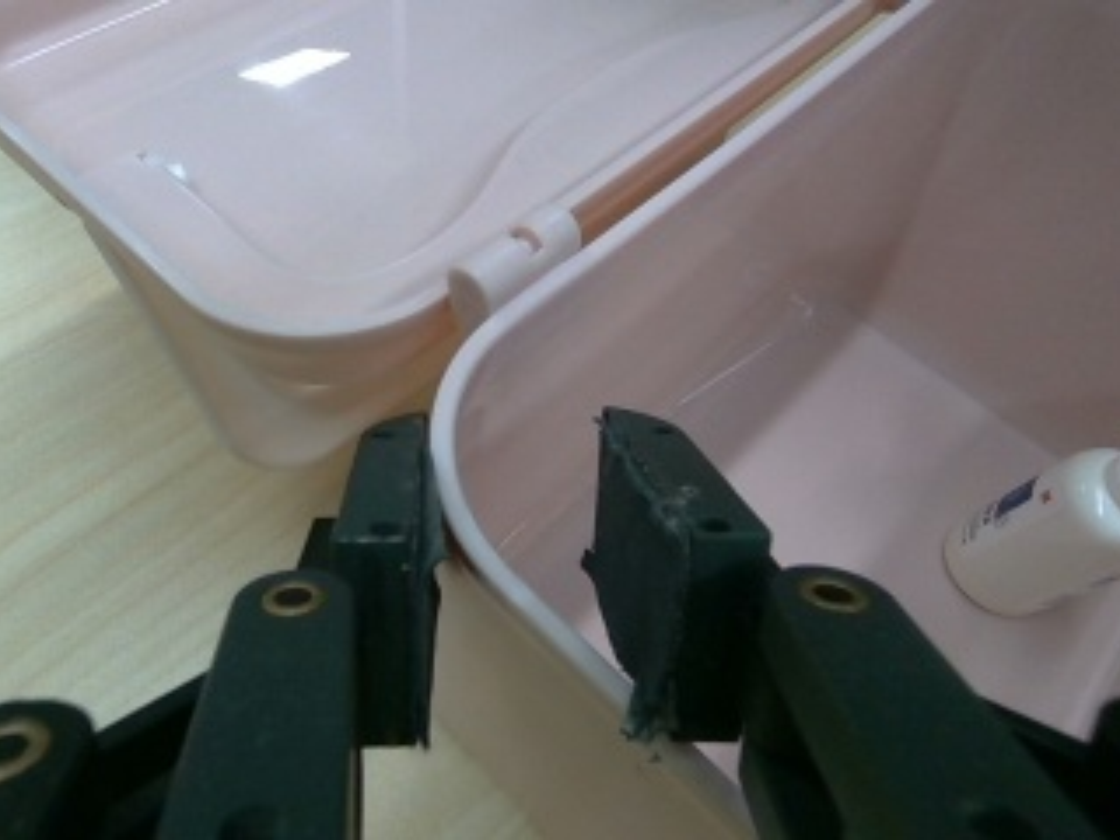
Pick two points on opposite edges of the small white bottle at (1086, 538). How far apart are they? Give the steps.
True span ≈ 3.1 cm
Edges: (1057, 465), (1104, 582)
Span in pixels = √((1104 - 1057)² + (582 - 465)²) = 126 px
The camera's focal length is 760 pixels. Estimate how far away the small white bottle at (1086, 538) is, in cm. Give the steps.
Depth = focal length × true span / span in pixels = 760 × 3.1 / 126 = 18.7 cm
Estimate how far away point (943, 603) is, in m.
0.225
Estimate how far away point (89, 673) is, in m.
0.195
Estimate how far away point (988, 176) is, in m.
0.219
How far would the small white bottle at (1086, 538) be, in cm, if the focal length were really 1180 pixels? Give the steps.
Depth = focal length × true span / span in pixels = 1180 × 3.1 / 126 = 29.0 cm
